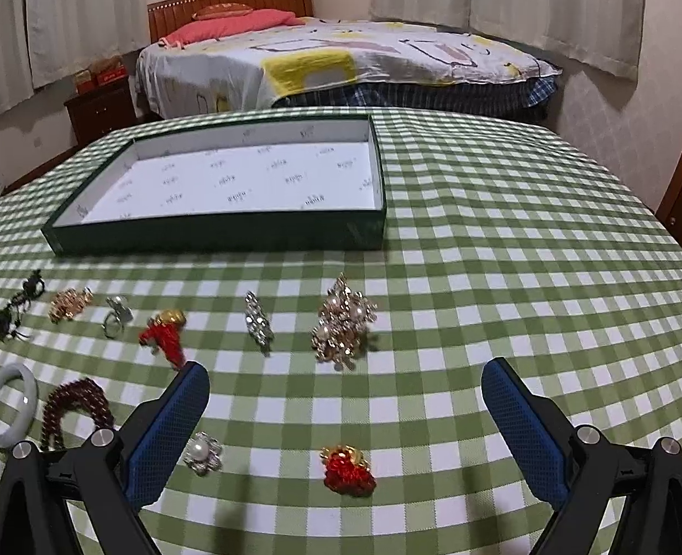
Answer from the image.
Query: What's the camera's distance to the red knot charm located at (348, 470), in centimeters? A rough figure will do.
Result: 13 centimeters
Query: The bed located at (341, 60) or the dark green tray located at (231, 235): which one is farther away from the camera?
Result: the bed
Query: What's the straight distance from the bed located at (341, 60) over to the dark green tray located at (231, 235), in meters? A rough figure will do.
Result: 0.59 meters
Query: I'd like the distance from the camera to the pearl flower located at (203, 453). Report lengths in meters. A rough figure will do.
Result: 0.14 meters
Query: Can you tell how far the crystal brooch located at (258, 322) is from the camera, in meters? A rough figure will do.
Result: 0.19 meters
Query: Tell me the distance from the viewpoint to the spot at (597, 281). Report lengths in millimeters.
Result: 216 millimeters
